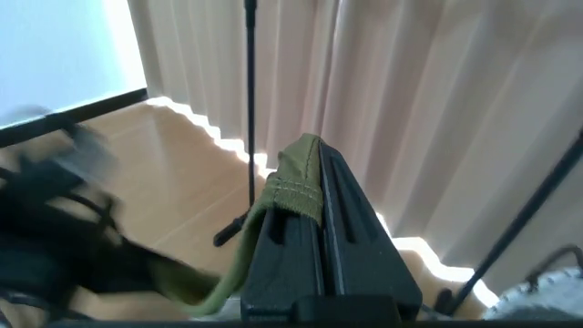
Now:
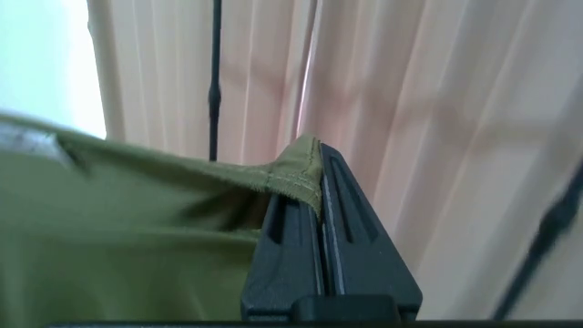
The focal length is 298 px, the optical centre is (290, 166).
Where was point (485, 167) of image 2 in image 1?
[538, 69]
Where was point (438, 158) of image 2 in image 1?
[486, 63]
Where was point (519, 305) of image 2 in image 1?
[552, 212]
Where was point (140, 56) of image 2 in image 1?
out of view
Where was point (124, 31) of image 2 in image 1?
out of view
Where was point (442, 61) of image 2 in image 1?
out of view
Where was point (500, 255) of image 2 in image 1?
[540, 163]
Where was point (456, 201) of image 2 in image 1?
[500, 109]
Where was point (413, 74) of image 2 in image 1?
out of view
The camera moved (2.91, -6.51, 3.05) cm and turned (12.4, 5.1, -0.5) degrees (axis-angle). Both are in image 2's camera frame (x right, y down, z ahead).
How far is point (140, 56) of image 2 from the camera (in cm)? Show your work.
Match in image 1: out of view, so can't triangulate
Depth ~ 116.3 cm
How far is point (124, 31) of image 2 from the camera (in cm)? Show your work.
Match in image 1: out of view, so can't triangulate
Depth ~ 116.7 cm
